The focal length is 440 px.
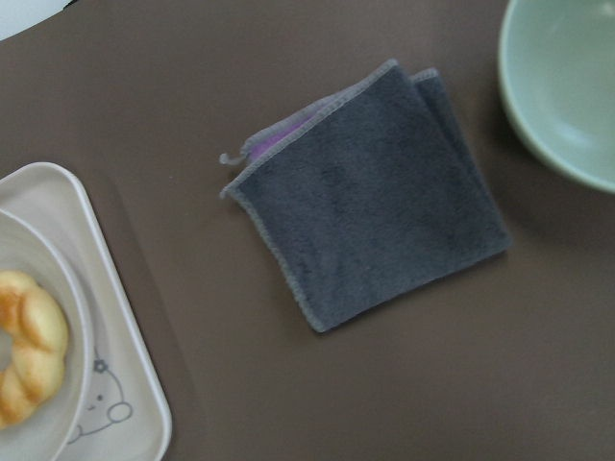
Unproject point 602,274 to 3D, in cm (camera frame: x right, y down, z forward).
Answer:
(16.4, 2.5, 24.7)

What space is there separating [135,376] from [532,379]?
245 mm

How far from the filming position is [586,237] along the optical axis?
24.9 centimetres

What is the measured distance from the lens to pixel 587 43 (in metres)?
0.248

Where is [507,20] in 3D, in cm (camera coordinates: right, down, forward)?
(9.9, -10.4, 22.1)

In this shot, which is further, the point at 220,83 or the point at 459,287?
the point at 220,83

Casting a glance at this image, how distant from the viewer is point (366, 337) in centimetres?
26.8

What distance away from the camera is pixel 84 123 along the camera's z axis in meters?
0.310

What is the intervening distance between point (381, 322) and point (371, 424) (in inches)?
2.40

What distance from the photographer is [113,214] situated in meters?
0.301

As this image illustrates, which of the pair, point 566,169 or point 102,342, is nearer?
point 566,169

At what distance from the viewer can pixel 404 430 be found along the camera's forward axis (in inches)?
10.33

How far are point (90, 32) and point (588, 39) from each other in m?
0.318

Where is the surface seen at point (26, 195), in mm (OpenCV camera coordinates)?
(-199, -24, 313)

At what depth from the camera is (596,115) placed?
24.3 cm

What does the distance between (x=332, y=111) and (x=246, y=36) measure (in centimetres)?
8.0

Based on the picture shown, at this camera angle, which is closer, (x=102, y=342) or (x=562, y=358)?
(x=562, y=358)

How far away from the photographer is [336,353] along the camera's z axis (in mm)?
271

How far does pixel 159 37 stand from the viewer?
302 millimetres

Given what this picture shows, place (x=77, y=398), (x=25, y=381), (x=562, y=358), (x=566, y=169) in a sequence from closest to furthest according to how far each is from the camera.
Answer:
(x=566, y=169) → (x=562, y=358) → (x=25, y=381) → (x=77, y=398)

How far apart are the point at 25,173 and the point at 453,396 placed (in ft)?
1.033

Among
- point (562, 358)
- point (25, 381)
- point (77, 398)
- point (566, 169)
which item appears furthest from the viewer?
point (77, 398)
